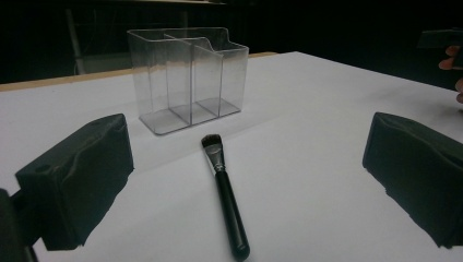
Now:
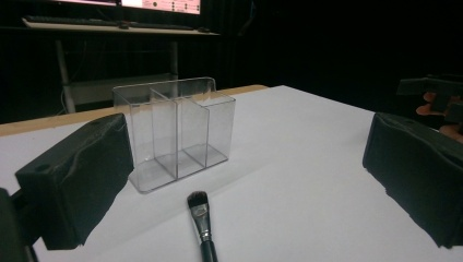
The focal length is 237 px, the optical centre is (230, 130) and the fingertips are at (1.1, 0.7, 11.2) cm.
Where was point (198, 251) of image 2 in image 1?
[213, 180]
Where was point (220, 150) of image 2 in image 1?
[232, 103]
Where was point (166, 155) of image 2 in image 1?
[180, 106]
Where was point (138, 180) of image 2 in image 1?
[153, 125]
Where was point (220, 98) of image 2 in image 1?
[233, 49]
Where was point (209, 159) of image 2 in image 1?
[222, 110]
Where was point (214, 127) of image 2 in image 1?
[227, 82]
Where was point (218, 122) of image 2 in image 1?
[231, 76]
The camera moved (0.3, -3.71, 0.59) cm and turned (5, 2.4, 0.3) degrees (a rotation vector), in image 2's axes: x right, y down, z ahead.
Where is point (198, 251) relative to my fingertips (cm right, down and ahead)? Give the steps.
In image 1: (213, 180)
Lens distortion: small
Corrected for the turn = (213, 180) rotated by (-5, -2.4, -0.3) degrees = (203, 202)
Shift in y = 202 - 251 = -49 px
Pixels from centre = 202 - 130 = 72 px
Depth = (focal length × move down - pixels from centre × move ahead) / shift = (237 × (-3.71) - 72 × 0.59) / (-49) = (-879.27 - 42.48) / (-49) = -921.75 / (-49) = 18.8 cm
Right of the camera = (x - centre x) × depth / focal length = (198 - 230) × 18.8 / 237 = -2.5 cm
Down from the camera = (y - centre y) × depth / focal length = (251 - 130) × 18.8 / 237 = 9.6 cm
From the fingertips = (right, down, depth) - fingertips = (-2.5, 9.6, 18.8) - (1.1, 0.7, 11.2) = (-3.6, 8.9, 7.6) cm
Between the fingers? no
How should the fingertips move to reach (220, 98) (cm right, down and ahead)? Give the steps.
In image 1: (233, 49)
Lens distortion: small
Corrected for the turn = (233, 49) rotated by (-5, -2.4, -0.3) degrees = (223, 71)
Shift in y = 71 - 98 = -27 px
Pixels from centre = 71 - 130 = -59 px
Depth = (focal length × move down - pixels from centre × move ahead) / shift = (237 × (-3.71) - (-59) × 0.59) / (-27) = (-879.27 - (-34.81)) / (-27) = -844.46 / (-27) = 31.3 cm
Right of the camera = (x - centre x) × depth / focal length = (220 - 230) × 31.3 / 237 = -1.3 cm
Down from the camera = (y - centre y) × depth / focal length = (98 - 130) × 31.3 / 237 = -4.2 cm
From the fingertips = (right, down, depth) - fingertips = (-1.3, -4.2, 31.3) - (1.1, 0.7, 11.2) = (-2.4, -4.9, 20.1) cm
Between the fingers? no
